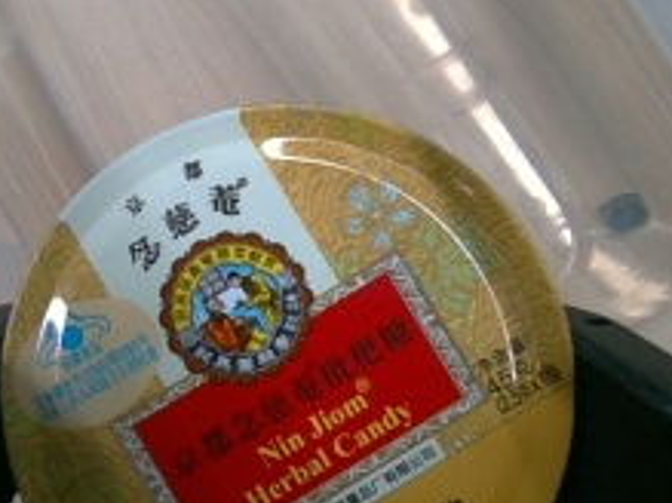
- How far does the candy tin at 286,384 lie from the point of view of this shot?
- Around 0.075 metres
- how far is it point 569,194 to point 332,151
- Around 0.134 metres
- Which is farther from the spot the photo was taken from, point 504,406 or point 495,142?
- Point 495,142
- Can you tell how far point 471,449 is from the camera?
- Around 0.078 metres
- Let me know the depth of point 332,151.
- Around 0.078 metres
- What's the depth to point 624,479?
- Around 0.078 metres
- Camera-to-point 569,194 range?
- Around 0.196 metres
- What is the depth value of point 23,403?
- Around 0.070 metres
